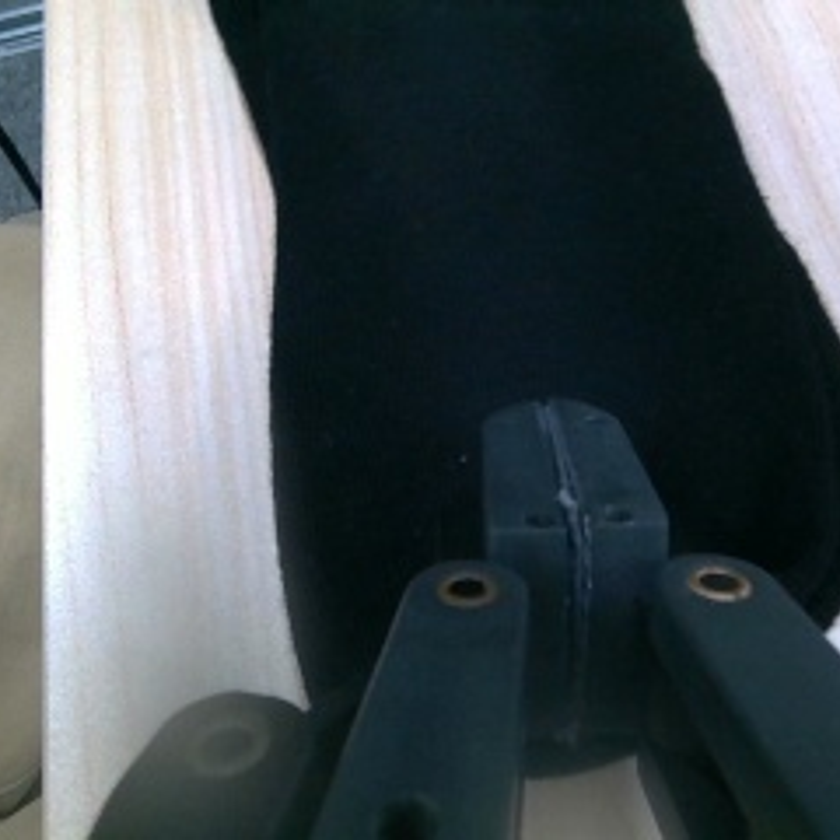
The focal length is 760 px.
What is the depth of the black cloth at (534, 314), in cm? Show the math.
True size ≈ 9.0 cm
Edge pixels: (274, 347), (805, 281)
Apparent size = sqrt((805 - 274)^2 + (347 - 281)^2) = 535 px
Depth = focal length * true size / apparent size = 760 * 9.0 / 535 = 12.8 cm
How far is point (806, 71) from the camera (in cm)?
14.5
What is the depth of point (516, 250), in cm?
11.9
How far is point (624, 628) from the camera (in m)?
0.072
